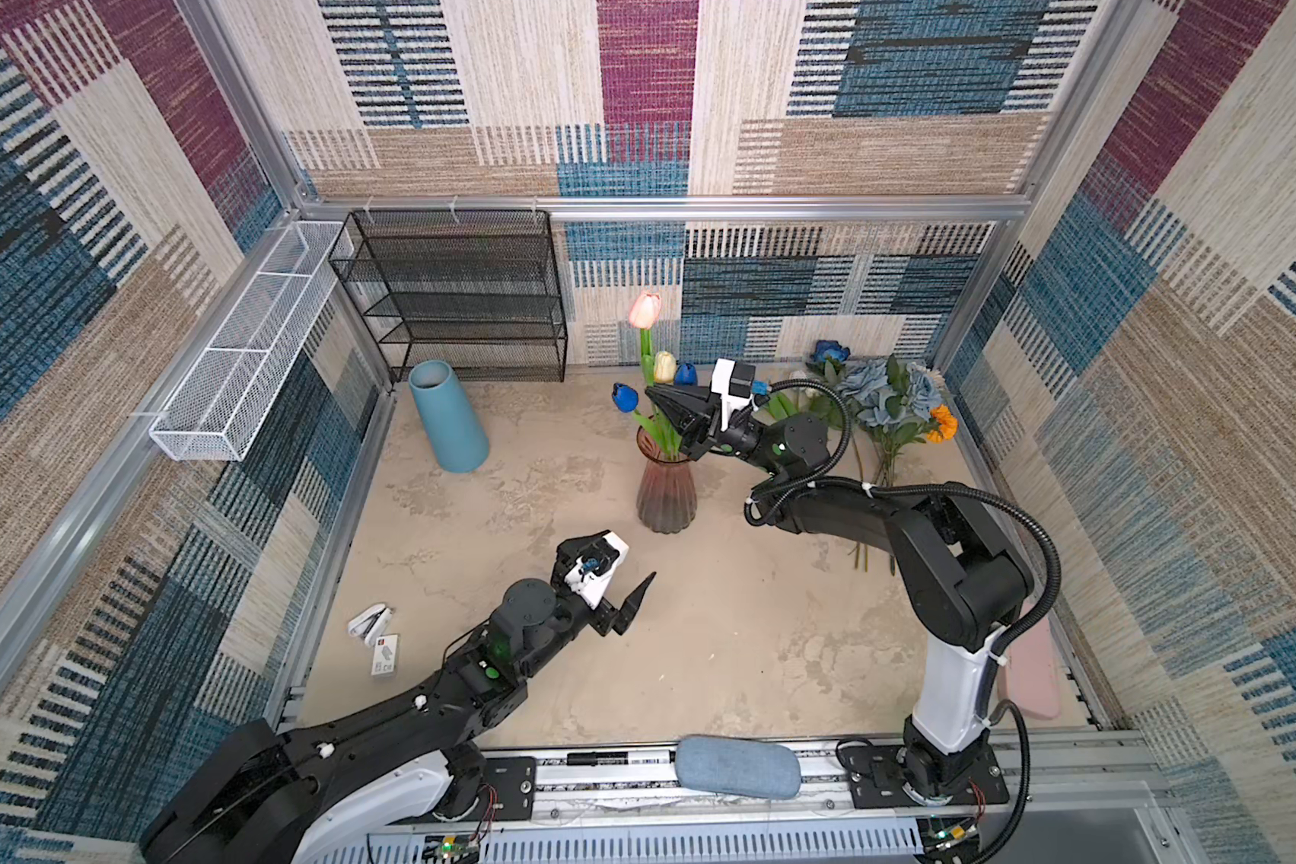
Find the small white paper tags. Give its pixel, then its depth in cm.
(370, 626), 86.0 cm
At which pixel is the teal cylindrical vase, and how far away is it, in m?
(459, 443), 1.049 m
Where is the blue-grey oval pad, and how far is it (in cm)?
(713, 763), 73.9 cm
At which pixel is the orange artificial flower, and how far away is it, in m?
(948, 424), 1.097 m
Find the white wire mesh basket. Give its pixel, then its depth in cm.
(208, 415), 70.8 cm
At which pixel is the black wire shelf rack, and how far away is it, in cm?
(476, 292), 112.2 cm
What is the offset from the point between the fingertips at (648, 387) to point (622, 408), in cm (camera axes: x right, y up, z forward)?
-3.7, -2.5, 6.6
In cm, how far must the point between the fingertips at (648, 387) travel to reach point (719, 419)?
10.1
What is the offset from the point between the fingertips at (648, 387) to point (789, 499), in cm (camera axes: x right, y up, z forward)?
17.4, -14.1, -3.5
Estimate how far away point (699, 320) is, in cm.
120.3
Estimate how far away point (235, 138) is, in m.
0.83
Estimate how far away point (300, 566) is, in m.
0.95
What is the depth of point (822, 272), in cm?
112.4
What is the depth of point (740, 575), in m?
0.95
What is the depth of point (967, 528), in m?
0.57
